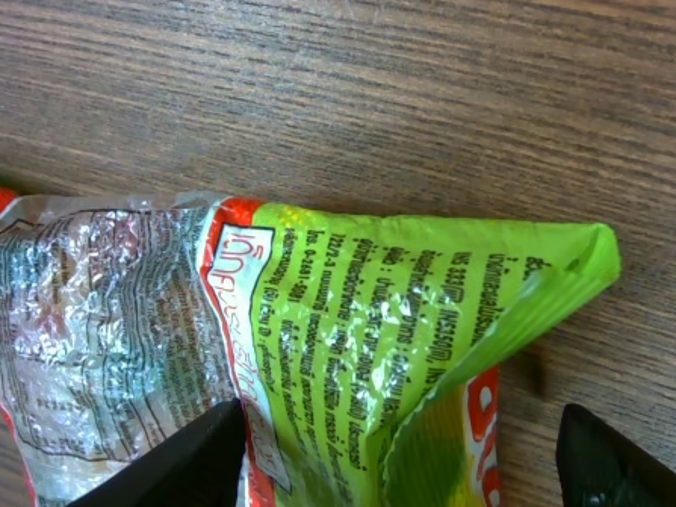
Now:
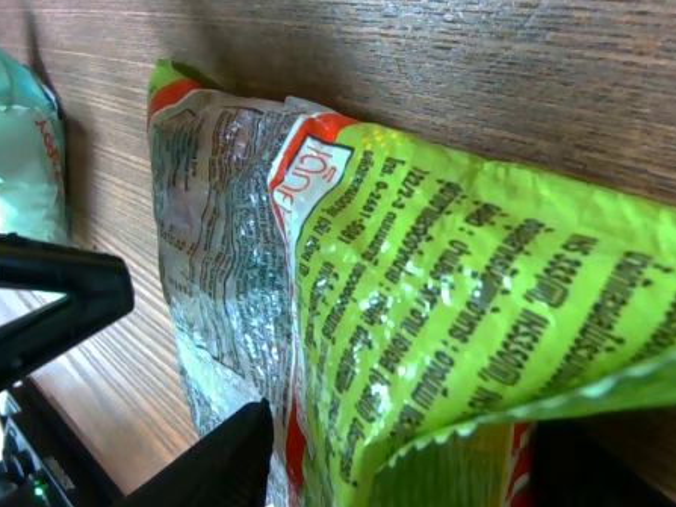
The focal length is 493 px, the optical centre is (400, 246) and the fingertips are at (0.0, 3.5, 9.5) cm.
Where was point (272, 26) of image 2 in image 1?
[96, 112]
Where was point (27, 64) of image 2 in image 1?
out of view
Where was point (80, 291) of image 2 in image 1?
out of view
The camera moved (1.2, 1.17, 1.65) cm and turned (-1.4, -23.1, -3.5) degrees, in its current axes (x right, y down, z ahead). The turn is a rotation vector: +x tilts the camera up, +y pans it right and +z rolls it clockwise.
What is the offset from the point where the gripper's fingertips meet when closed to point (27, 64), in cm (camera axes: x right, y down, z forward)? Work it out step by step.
Match in image 1: out of view, so can't triangulate
Depth by eye ≈ 22.2 cm
Right of the camera ≈ -17.0 cm
Down from the camera ≈ -8.3 cm
Offset = (right, down, depth) − fingertips = (-17.0, -8.3, 22.2) − (0.0, 3.5, 9.5) = (-17.0, -11.8, 12.7) cm
Between the fingers? no
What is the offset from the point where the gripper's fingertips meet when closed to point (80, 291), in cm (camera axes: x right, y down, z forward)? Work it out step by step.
Match in image 1: out of view, so can't triangulate
Depth by eye ≈ 13.4 cm
Right of the camera = (x − centre x) × depth / focal length = (80 − 400) × 13.4 / 493 = -8.7 cm
Down from the camera = (y − centre y) × depth / focal length = (291 − 246) × 13.4 / 493 = 1.2 cm
Offset = (right, down, depth) − fingertips = (-8.7, 1.2, 13.4) − (0.0, 3.5, 9.5) = (-8.7, -2.3, 3.9) cm
Between the fingers? no
